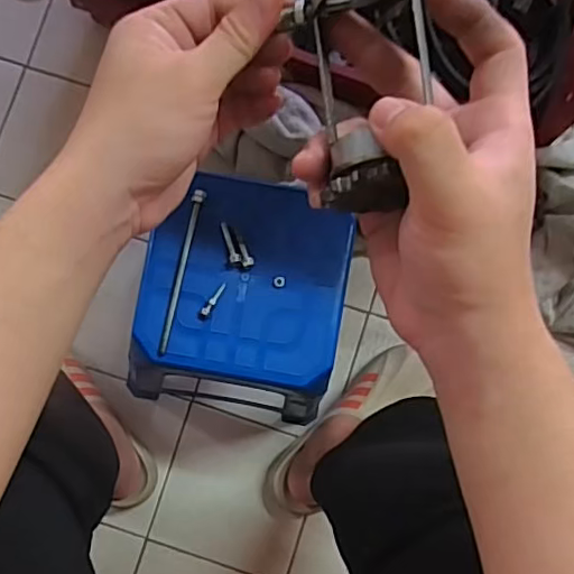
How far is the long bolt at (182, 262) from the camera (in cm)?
66.2
